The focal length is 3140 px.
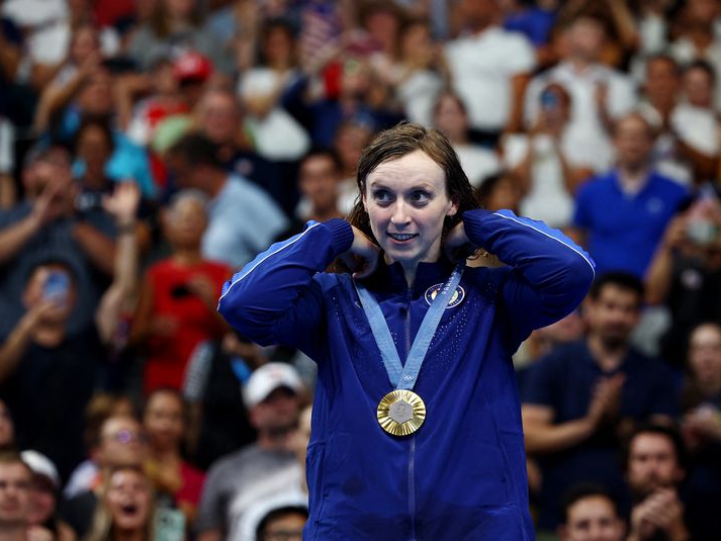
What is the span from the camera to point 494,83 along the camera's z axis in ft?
82.6

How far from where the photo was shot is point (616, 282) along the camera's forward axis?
16918 millimetres

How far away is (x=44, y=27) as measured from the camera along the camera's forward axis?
89.4 feet

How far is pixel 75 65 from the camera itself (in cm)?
2460

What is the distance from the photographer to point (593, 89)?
75.6ft

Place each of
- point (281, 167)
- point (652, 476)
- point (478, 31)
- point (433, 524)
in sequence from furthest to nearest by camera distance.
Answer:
point (478, 31), point (281, 167), point (652, 476), point (433, 524)

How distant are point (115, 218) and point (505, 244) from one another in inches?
457

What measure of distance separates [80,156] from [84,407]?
330 centimetres

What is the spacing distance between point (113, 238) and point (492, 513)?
1199cm

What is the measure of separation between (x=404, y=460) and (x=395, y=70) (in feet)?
56.6

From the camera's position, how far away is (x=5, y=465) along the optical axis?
14575 millimetres

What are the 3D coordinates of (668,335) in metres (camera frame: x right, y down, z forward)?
(1.77, 0.37, 17.99)

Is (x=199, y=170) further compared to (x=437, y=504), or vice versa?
(x=199, y=170)

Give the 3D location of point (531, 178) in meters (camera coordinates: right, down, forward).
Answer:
(1.17, -0.63, 21.53)

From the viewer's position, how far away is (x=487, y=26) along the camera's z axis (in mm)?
26262

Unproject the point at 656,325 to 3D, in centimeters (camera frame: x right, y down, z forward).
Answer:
(176, 32, 1862)

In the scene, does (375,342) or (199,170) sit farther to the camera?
(199,170)

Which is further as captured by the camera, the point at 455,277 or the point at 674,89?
the point at 674,89

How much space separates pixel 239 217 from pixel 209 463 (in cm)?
340

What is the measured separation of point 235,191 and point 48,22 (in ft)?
23.0

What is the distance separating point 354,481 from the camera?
7.95 m

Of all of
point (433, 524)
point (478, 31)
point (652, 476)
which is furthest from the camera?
point (478, 31)

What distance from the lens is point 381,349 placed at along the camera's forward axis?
8.11m
